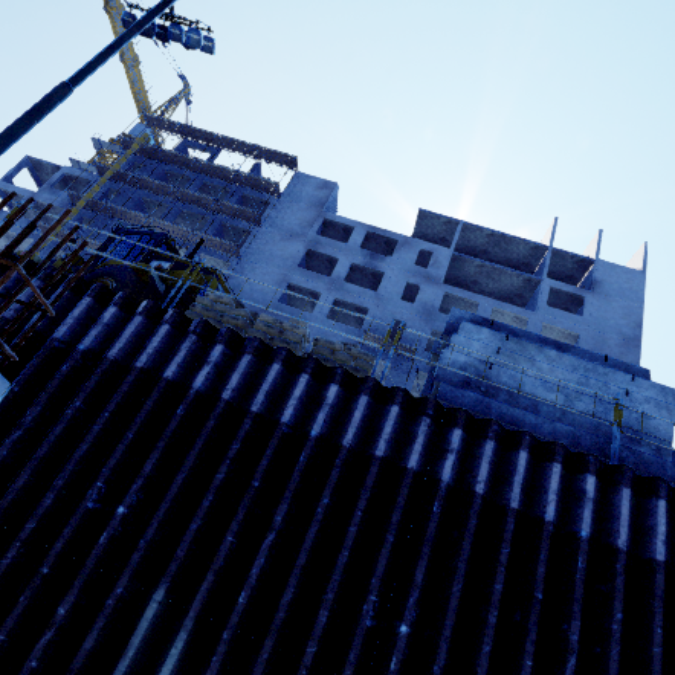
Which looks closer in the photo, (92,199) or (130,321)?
(130,321)

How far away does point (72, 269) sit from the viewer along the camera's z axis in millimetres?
12933

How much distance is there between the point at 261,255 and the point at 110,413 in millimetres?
35050

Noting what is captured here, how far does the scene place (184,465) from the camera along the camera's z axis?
6.80m

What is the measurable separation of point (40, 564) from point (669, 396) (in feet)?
33.7

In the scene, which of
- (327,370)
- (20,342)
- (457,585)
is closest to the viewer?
(20,342)

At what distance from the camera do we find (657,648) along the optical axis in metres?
5.83

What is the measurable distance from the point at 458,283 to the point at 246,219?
19732 millimetres

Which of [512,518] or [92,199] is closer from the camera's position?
[512,518]

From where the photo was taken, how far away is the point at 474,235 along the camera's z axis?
4562 centimetres

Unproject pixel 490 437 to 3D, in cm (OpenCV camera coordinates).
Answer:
(232, 152, 731)

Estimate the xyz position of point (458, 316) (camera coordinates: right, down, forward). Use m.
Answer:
(2.53, -0.40, 10.23)

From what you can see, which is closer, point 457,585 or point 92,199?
point 457,585

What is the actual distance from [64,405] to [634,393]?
9.54 metres

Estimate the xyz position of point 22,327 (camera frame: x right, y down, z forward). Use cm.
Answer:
(-526, -15, 812)

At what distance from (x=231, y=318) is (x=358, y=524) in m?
4.89

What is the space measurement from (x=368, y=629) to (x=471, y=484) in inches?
95.6

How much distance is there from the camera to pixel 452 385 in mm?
8521

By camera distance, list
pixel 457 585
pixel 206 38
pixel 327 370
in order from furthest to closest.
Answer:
pixel 206 38 → pixel 327 370 → pixel 457 585

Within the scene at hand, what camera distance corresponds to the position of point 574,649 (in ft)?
18.9

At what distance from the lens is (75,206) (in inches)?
1568

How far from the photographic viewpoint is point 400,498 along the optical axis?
22.0 feet

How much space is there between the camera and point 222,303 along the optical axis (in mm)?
9923
